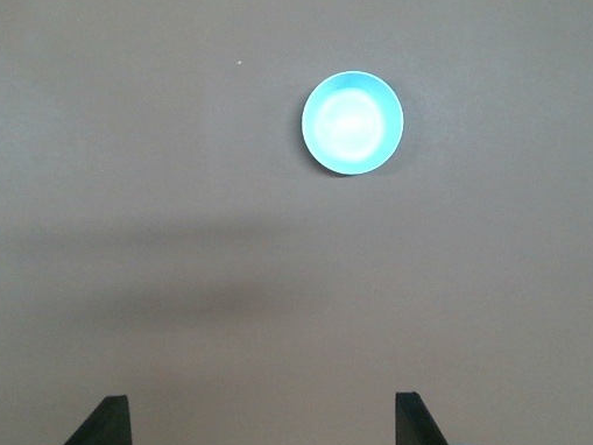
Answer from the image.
[request] From this vantage point, how far off is the spot at pixel (279, 61)? Measure in centimetres.
[reply] 57.0 cm
[request] dist the spot at pixel (182, 49) to the spot at pixel (548, 435)? Measure in centimetres.
[reply] 72.8 cm
[request] how far is the spot at pixel (279, 61) from the spot at pixel (313, 157) in real life
Measure in centimetres.
[reply] 12.8 cm
[request] Based on this photo, what's the distance between the spot at pixel (357, 402) and the spot at pixel (206, 362)? Measure in centimetres.
[reply] 21.9 cm
[request] How far does the camera sit from the spot at pixel (313, 157)? Measure in centimetres.
[reply] 58.6 cm
[request] What depth would a depth sensor at the camera report for the spot at pixel (195, 62)? Measure in centimetres.
[reply] 57.1 cm
[request] how far away is the spot at pixel (548, 435) from the camera in this shot
Measure in centimetres.
[reply] 63.2 cm
